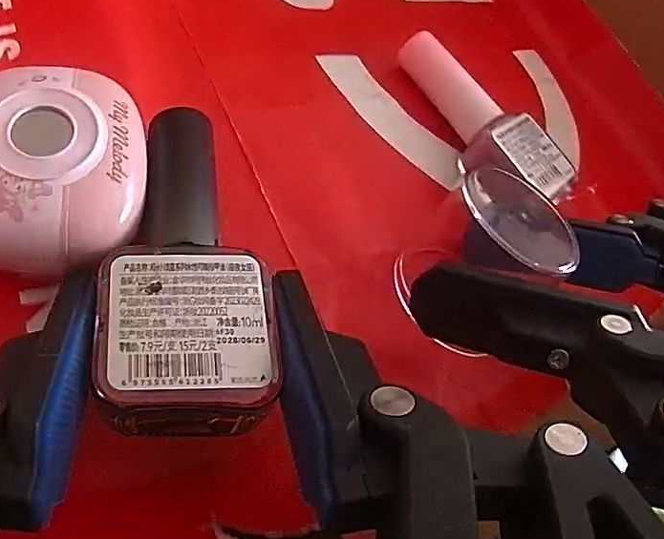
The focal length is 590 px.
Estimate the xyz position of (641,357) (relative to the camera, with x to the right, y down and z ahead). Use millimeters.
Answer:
(61, 20, 104)

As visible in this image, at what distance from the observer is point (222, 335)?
0.105 metres

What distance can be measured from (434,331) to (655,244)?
0.252 ft

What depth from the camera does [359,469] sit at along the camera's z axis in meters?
0.080

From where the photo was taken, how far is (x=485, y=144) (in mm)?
185

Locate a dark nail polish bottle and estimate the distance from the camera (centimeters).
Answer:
[185, 294], 10.7 centimeters

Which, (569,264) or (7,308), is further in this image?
(569,264)

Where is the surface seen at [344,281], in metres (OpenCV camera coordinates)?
(0.003, 0.003, 0.155)

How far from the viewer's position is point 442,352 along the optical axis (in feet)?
0.520

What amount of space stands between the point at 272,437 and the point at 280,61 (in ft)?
0.390

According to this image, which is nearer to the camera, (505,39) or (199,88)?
(199,88)

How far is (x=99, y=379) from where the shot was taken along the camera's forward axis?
96 millimetres

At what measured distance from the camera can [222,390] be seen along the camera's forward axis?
10.0 centimetres

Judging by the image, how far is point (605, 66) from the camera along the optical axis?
262 mm

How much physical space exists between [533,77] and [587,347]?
179mm

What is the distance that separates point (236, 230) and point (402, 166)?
2.53 inches

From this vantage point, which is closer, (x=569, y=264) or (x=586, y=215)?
(x=569, y=264)

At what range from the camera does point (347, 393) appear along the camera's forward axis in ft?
0.299
